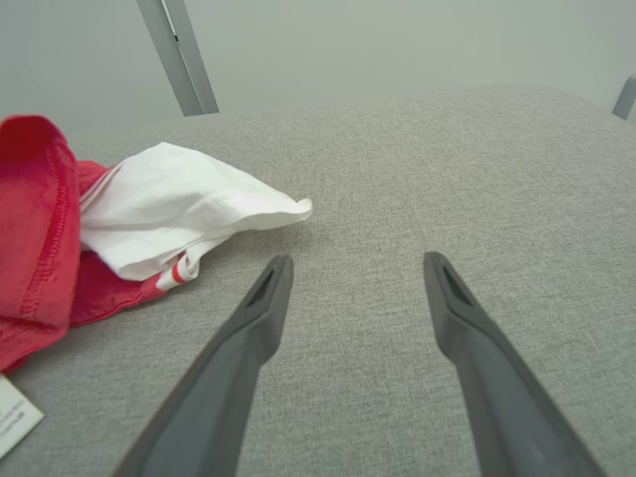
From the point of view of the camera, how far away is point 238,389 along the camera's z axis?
6.8 centimetres

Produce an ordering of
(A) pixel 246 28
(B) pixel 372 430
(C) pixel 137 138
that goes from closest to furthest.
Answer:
(B) pixel 372 430, (C) pixel 137 138, (A) pixel 246 28

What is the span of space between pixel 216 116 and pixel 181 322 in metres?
0.27

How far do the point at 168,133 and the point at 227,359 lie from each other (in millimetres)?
317

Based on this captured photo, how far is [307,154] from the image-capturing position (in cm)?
26.8

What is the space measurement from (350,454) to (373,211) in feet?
0.43

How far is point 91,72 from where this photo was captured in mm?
619

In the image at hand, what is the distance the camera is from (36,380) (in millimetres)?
154

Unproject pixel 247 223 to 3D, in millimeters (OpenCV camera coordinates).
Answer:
(-35, -7, 168)

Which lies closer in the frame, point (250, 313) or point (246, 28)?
point (250, 313)

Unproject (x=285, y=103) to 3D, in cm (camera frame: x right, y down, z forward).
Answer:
(-6.5, -27.1, 66.2)

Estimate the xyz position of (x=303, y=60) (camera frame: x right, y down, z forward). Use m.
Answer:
(-0.026, -0.332, 0.613)

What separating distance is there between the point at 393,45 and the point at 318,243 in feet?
1.86

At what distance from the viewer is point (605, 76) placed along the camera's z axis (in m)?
0.65

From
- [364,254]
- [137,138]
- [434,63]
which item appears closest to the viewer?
[364,254]

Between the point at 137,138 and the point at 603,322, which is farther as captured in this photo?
the point at 137,138

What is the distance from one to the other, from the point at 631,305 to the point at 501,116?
0.701 feet

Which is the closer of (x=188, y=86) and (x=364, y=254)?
(x=364, y=254)

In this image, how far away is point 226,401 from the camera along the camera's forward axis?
64 millimetres

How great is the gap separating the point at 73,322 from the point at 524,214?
0.26 m

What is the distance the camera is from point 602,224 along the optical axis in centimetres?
18.3

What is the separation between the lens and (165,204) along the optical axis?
0.555 ft

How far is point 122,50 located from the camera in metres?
0.60
